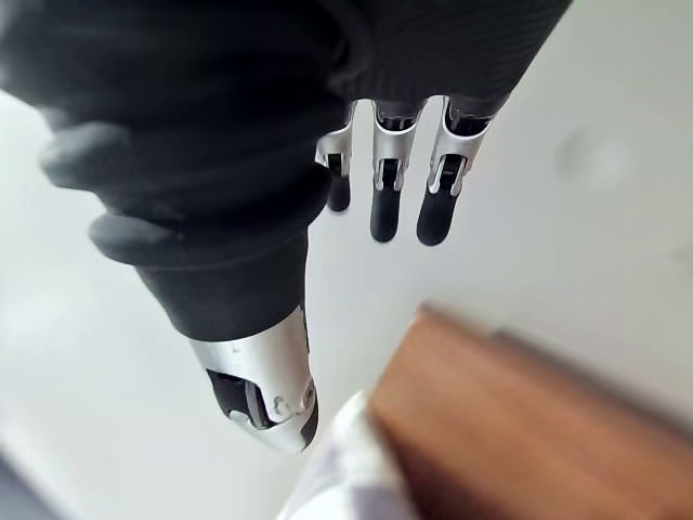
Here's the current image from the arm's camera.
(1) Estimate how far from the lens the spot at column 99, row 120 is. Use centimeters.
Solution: 4.6
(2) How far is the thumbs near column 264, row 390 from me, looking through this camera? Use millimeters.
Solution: 82
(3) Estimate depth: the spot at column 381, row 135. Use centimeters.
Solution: 14.8
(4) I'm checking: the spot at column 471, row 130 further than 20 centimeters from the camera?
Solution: No.
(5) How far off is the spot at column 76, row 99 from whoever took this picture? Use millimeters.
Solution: 44
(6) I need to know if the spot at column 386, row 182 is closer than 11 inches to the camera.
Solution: Yes.
